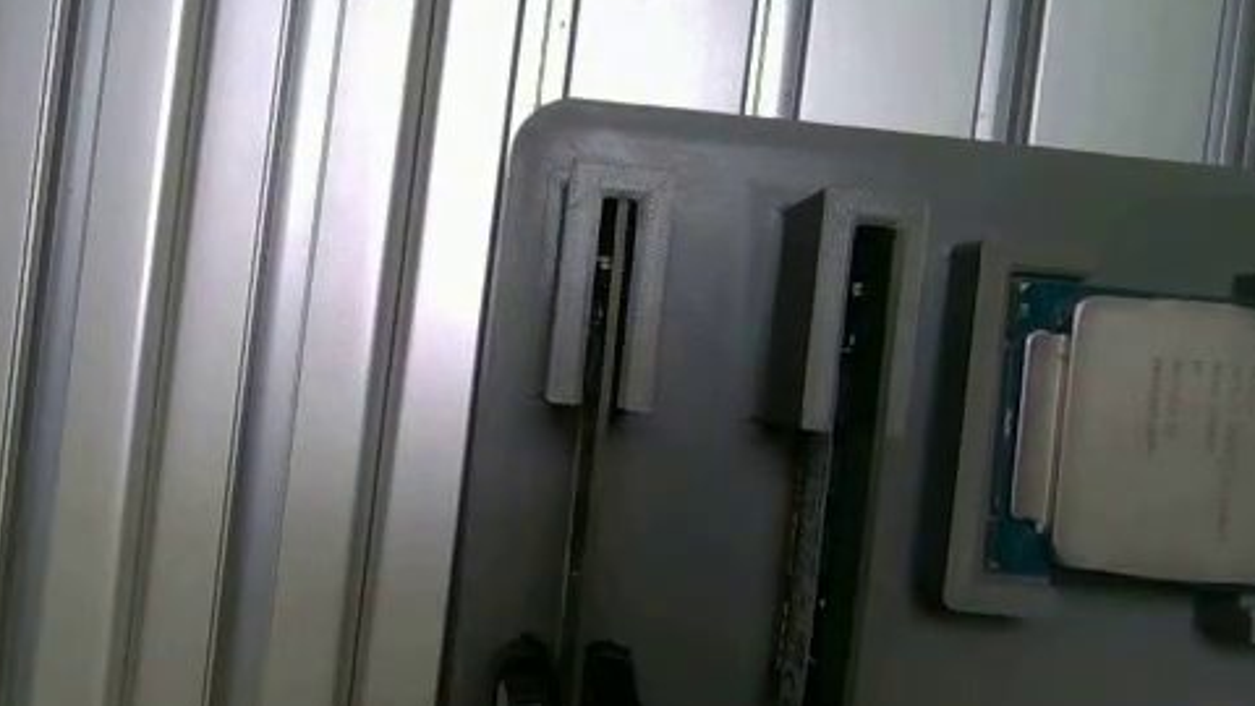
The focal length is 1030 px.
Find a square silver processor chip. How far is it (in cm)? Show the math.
Location: (1190, 393)
Edge pixels: (1175, 578), (1199, 302)
Apparent size = √((1199 - 1175)² + (578 - 302)²) = 277 px
Physical size ≈ 4.2 cm
Distance from the camera = focal length · physical size / apparent size = 1030 · 4.2 / 277 = 15.6 cm
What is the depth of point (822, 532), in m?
0.154
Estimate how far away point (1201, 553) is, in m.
0.153
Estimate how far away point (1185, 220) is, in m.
0.165
